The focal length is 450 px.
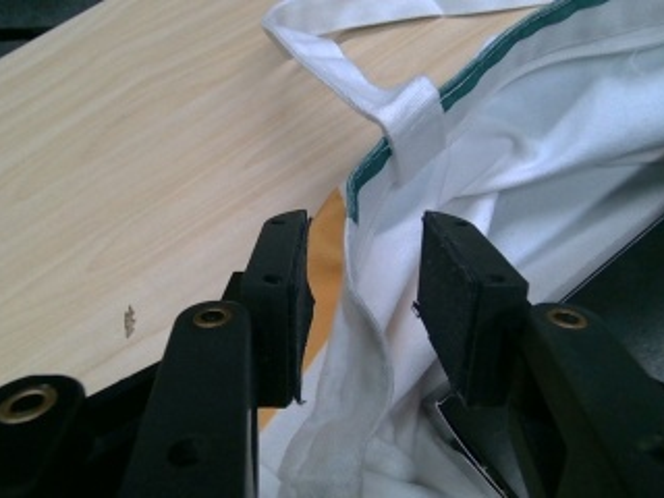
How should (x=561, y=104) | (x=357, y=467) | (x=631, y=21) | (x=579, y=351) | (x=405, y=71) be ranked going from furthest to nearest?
(x=405, y=71) → (x=561, y=104) → (x=631, y=21) → (x=357, y=467) → (x=579, y=351)

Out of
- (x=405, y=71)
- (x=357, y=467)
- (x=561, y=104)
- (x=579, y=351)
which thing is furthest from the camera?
(x=405, y=71)

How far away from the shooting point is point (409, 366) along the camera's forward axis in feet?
0.551

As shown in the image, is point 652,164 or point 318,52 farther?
point 652,164

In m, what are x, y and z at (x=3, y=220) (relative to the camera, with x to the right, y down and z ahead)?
(-0.188, -0.016, 0.257)

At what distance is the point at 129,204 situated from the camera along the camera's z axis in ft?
0.823

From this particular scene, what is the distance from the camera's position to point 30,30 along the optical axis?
123.2 centimetres

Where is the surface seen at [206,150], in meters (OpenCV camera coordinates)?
(-0.071, -0.056, 0.257)

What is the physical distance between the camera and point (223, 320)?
0.074m

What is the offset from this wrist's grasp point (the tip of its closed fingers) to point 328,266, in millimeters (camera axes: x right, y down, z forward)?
(-12, 6, 100)

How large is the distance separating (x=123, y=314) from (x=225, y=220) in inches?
2.73

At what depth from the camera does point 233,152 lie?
25.5 cm

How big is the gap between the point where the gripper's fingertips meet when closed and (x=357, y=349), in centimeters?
2.7

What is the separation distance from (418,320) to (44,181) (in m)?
0.231

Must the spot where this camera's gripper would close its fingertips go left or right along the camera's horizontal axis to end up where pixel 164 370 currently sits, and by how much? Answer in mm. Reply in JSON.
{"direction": "left", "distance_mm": 34}

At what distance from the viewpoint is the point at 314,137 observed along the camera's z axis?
252 mm

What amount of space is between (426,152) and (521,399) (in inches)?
4.10

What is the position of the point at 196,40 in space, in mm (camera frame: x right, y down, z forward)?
(-87, -134, 288)

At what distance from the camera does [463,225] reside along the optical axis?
0.106m

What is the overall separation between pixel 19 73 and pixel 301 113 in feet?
0.646

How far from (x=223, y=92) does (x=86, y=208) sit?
10.3 cm

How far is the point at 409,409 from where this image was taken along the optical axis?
177mm

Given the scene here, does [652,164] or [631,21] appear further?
[652,164]

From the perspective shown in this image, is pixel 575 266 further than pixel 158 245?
No

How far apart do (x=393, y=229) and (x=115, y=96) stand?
0.692 feet

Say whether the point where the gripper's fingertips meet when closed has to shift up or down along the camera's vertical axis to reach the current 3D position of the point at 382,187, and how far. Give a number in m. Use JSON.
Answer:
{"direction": "up", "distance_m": 0.024}

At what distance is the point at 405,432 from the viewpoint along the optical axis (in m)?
0.177
